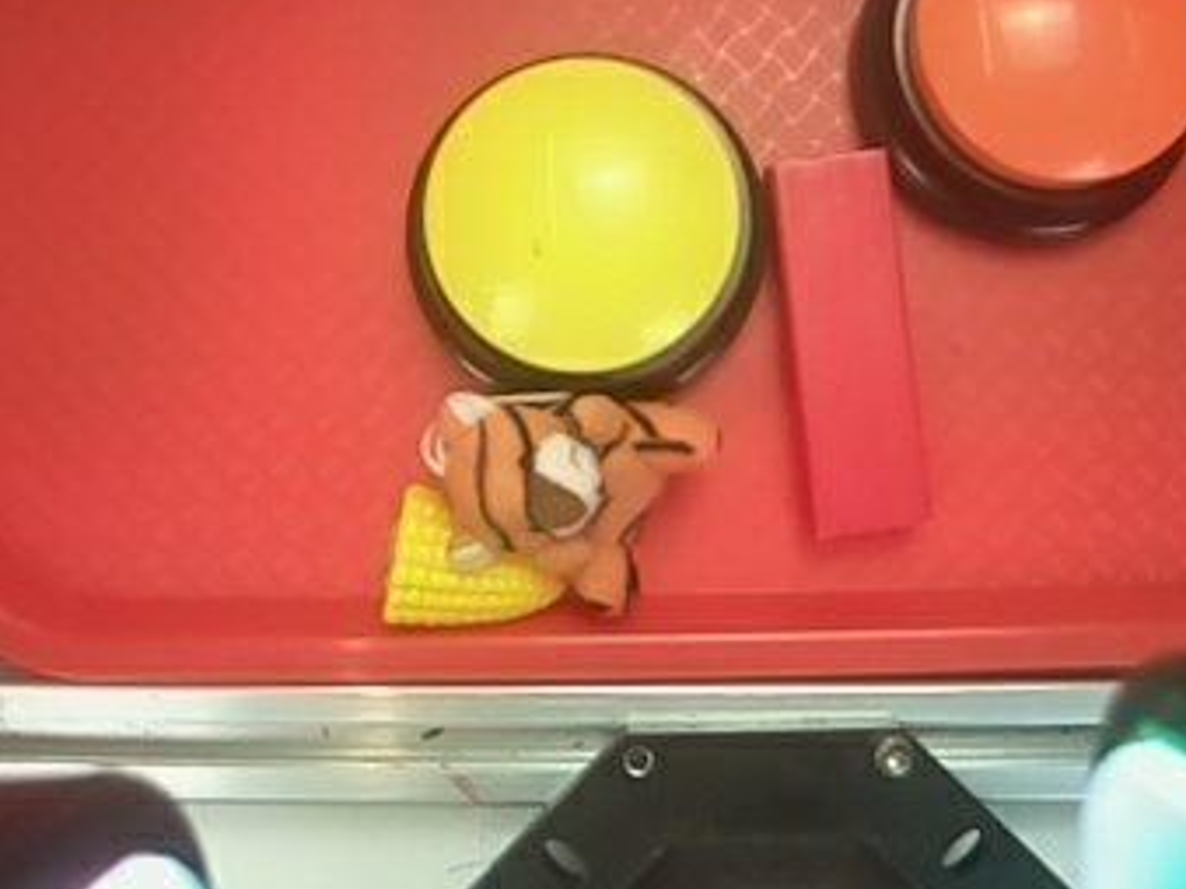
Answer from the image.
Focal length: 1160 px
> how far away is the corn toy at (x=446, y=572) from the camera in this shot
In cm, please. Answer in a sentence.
Along the camera's viewing axis, the corn toy at (x=446, y=572) is 26.2 centimetres out.
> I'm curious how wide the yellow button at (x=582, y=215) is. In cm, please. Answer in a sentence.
The span of the yellow button at (x=582, y=215) from edge to edge is 8.0 centimetres.
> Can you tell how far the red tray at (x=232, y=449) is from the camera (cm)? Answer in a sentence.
The red tray at (x=232, y=449) sits 28.2 centimetres from the camera.
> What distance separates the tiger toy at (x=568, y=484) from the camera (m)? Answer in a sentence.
The tiger toy at (x=568, y=484) is at a depth of 0.252 metres.
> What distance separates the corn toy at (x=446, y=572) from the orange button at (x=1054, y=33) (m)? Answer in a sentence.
The straight-line distance between the corn toy at (x=446, y=572) and the orange button at (x=1054, y=33) is 0.186 metres.
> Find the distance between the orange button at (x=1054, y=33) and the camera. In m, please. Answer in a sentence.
The orange button at (x=1054, y=33) lies at roughly 0.262 metres from the camera.
